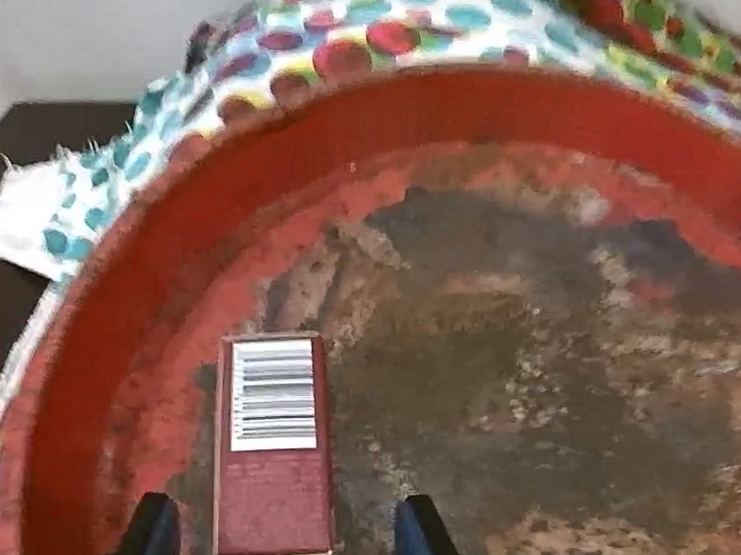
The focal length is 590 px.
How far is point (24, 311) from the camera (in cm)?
40.5
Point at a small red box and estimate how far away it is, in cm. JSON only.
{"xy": [271, 383], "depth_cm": 15.4}
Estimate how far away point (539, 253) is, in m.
0.20
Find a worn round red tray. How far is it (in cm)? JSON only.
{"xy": [652, 386], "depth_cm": 17.2}
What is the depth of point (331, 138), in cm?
22.2
